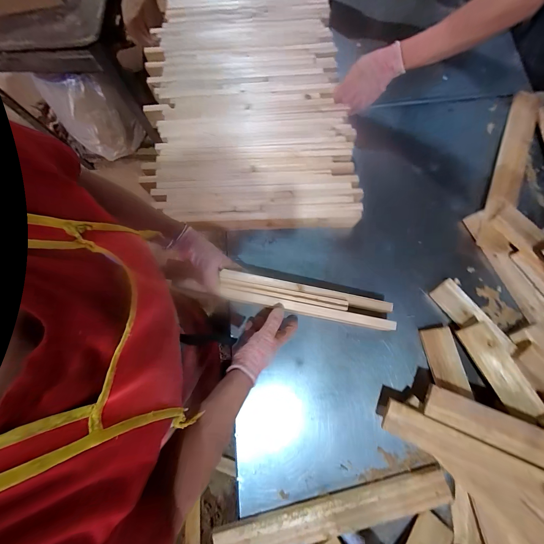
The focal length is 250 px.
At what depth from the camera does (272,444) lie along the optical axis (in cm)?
56.4

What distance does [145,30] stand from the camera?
63.47 inches

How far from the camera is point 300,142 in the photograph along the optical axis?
0.637 meters

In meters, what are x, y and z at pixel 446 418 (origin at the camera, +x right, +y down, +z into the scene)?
(0.341, 0.287, 0.481)

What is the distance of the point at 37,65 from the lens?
3.055 ft

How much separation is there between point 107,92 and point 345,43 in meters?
1.053

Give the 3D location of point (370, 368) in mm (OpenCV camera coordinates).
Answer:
(228, 224, 570)

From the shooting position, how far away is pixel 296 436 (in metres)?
0.563

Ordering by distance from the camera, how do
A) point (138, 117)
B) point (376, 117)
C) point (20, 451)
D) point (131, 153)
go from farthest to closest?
point (131, 153)
point (138, 117)
point (376, 117)
point (20, 451)

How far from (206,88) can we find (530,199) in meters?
0.940

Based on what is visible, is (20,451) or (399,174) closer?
(20,451)

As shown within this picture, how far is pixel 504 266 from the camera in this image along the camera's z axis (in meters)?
0.597

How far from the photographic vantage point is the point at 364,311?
0.537 meters

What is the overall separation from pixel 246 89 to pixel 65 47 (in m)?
0.716

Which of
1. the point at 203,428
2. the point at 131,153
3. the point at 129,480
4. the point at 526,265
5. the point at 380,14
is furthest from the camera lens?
the point at 131,153

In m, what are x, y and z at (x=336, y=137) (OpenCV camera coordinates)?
(0.169, -0.351, 0.642)

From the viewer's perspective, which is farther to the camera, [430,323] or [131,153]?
[131,153]

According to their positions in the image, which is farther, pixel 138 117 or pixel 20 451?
pixel 138 117

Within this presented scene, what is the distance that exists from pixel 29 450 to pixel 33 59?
138.4 cm

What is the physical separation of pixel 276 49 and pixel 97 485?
98.9 cm

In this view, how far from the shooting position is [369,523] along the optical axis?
1.648 ft

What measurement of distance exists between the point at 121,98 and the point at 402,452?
1.681 metres

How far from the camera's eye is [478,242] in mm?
609
